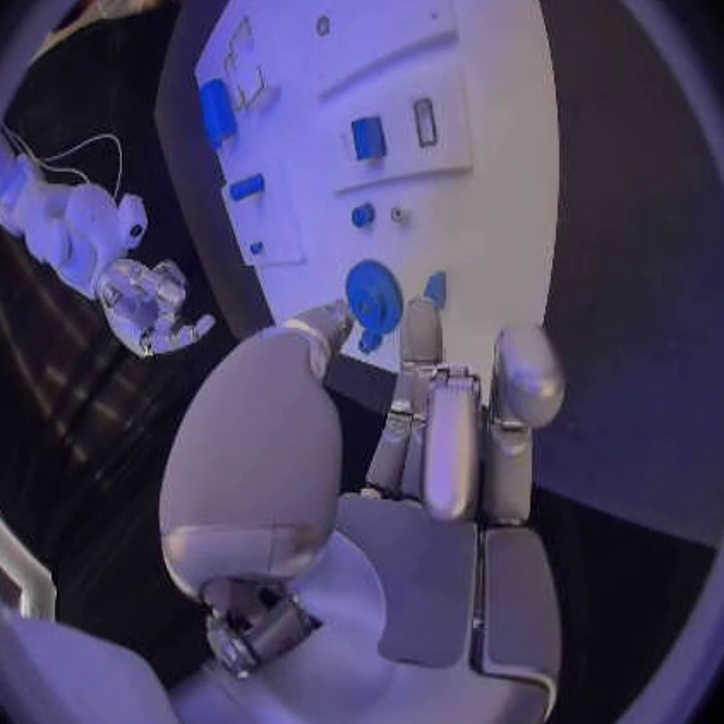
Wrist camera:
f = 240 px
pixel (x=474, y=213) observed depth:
13.2 cm.
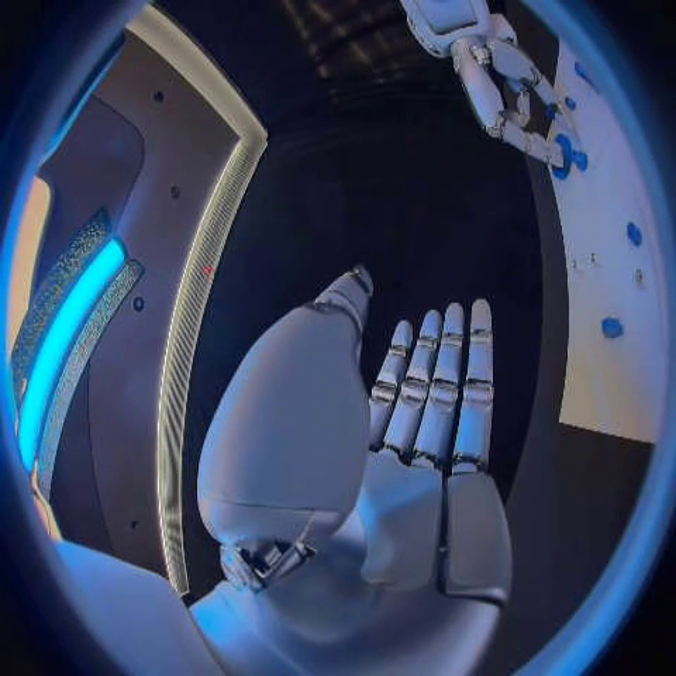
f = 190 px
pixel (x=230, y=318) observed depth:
90.0 cm.
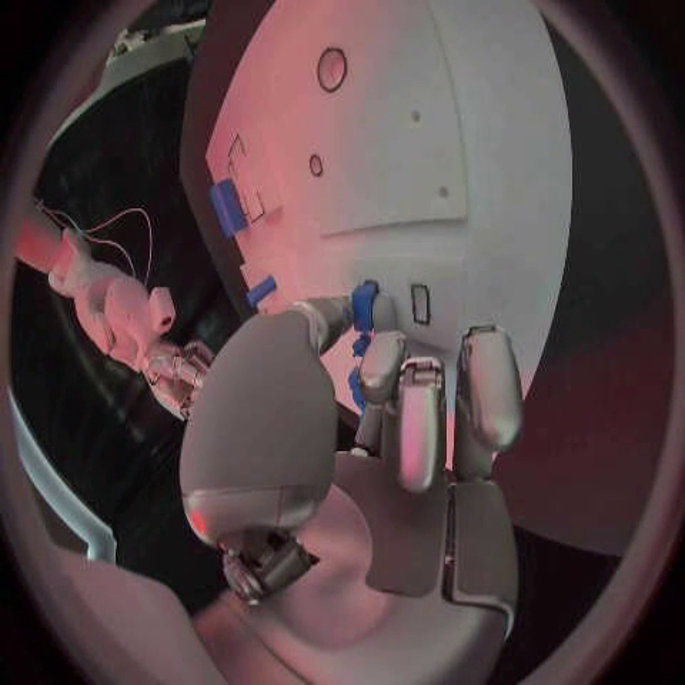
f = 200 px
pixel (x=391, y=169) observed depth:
8.4 cm.
